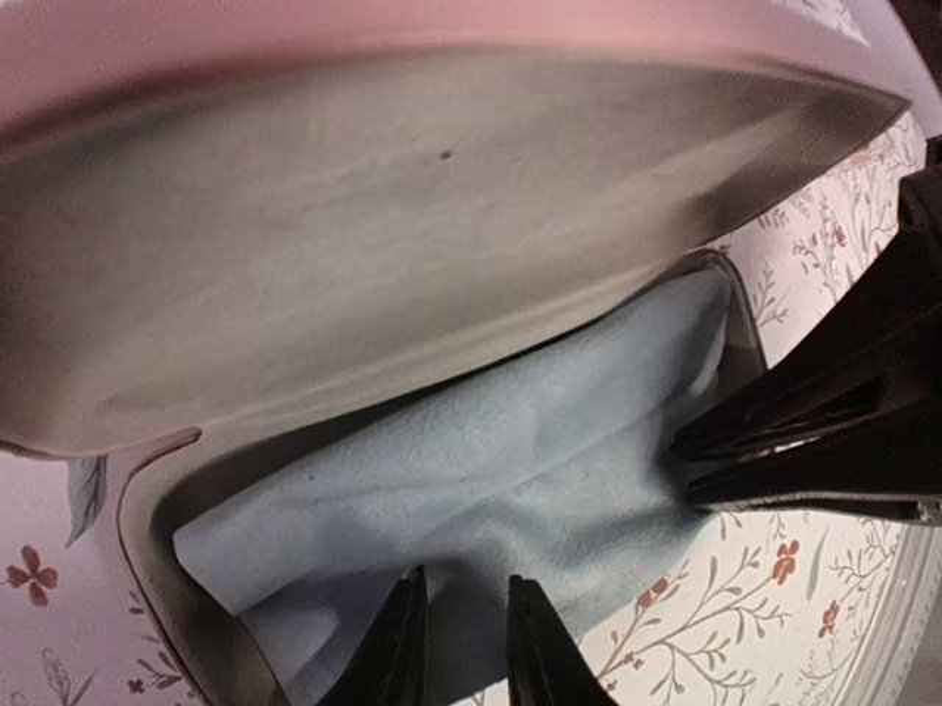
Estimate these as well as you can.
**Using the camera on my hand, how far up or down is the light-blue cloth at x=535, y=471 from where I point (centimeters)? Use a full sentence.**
From the hand camera's perspective, the light-blue cloth at x=535, y=471 is offset from the gripper centerline by 1.5 centimeters up.

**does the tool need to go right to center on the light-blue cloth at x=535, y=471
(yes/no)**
Yes.

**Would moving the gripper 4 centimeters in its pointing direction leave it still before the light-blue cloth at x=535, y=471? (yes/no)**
No.

